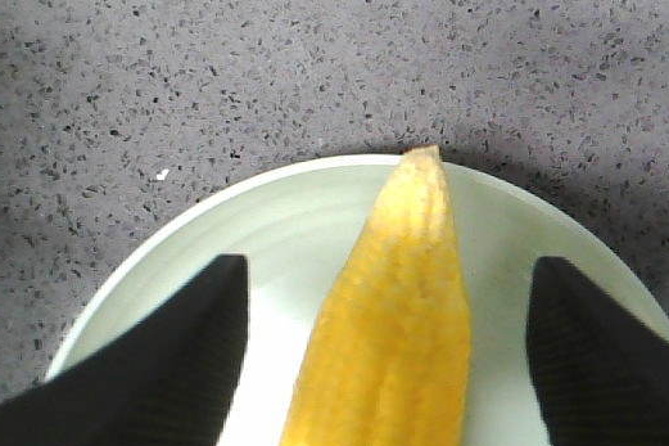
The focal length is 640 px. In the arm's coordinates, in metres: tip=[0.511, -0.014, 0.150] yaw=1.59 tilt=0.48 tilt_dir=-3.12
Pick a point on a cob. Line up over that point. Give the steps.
Cob: at (396, 345)
Where the gripper would land: (391, 287)
Gap right in the picture ≈ 0.001 m
Gap up in the picture ≈ -0.013 m
Picture right, in the arm's axes = (cos(yaw), sin(yaw)) = (cos(1.59), sin(1.59)) = (-0.019, 1.000)
Picture up, in the arm's axes = (-sin(yaw), cos(yaw)) = (-1.000, -0.019)
Move = gap right × picture right + gap up × picture up = 0.001 × (-0.019, 1.000) + (-0.013) × (-1.000, -0.019) = (0.013, 0.001) m
New position = tip + move = (0.511, -0.014) + (0.013, 0.001) = (0.524, -0.013) m
Length of the move = √(0.013² + 0.001²) = 0.013 m
Lined up to begin with (within 0.02 m)? 0.013 < 0.02, so yes
